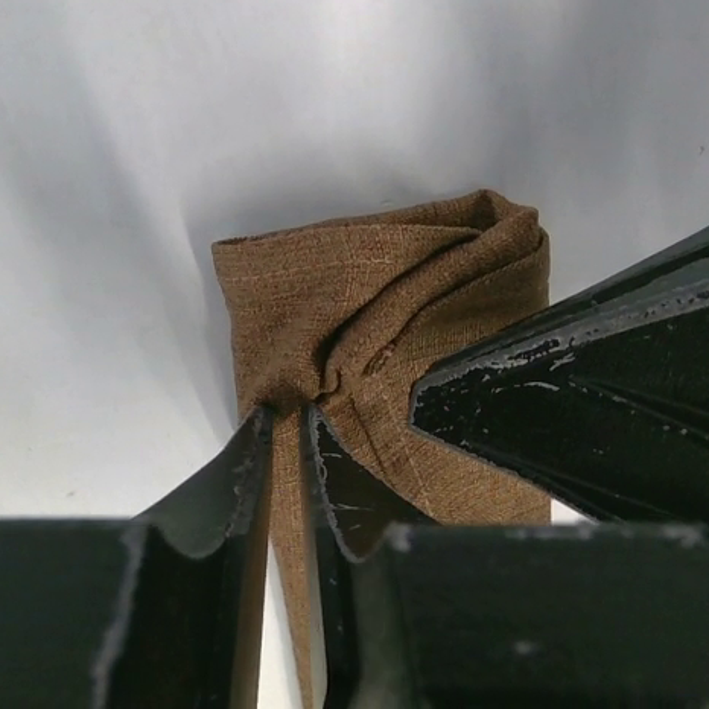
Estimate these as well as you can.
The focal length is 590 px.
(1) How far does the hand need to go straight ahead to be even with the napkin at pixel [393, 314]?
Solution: 10mm
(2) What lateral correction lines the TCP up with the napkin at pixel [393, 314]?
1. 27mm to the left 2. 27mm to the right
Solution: 2. 27mm to the right
